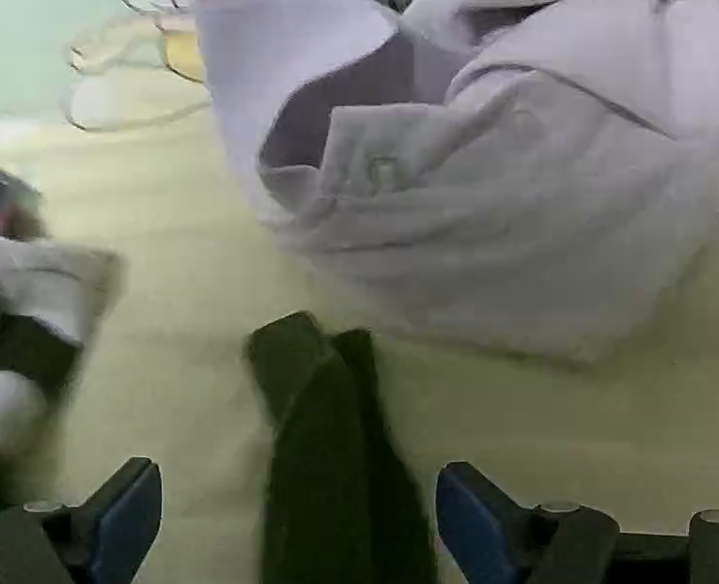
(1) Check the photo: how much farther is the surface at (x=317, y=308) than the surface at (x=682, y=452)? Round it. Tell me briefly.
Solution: 0.04 m farther.
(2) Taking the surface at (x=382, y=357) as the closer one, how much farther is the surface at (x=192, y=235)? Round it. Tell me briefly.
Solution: 0.04 m.
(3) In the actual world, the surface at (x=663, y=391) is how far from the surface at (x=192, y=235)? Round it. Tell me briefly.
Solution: Estimated: 0.17 m.
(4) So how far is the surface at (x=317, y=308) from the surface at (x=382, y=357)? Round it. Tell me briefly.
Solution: 0.03 m
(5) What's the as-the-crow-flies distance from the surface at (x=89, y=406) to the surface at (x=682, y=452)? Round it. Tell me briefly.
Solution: Somewhere around 0.18 m.
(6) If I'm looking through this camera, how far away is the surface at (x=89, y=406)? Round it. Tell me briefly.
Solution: It's 0.22 m away.
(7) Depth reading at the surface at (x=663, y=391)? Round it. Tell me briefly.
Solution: I'd say 0.21 m.
